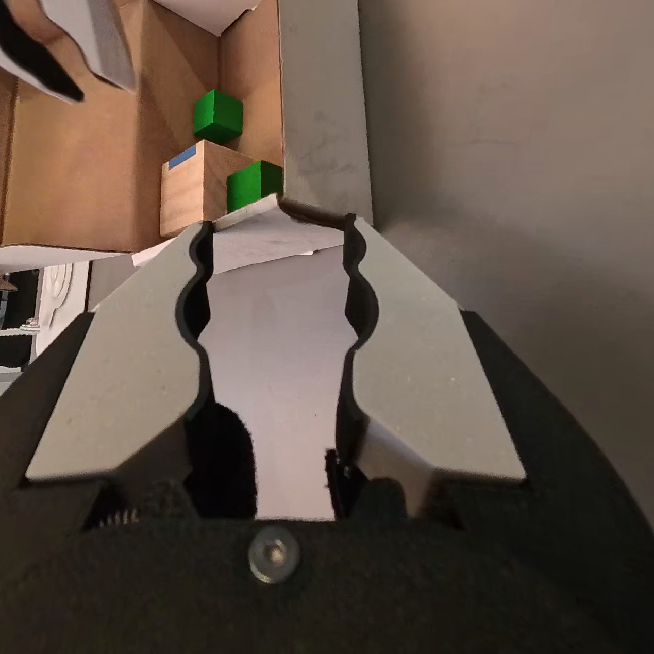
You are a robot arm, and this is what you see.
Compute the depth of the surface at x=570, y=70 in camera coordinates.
11.9 centimeters

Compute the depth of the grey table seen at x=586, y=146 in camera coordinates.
11.8 centimeters

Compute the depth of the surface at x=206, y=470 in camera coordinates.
19.9 centimeters

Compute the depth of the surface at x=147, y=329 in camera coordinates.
8.5 centimeters

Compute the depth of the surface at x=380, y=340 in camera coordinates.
8.8 centimeters

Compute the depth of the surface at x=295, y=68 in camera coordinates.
13.1 centimeters

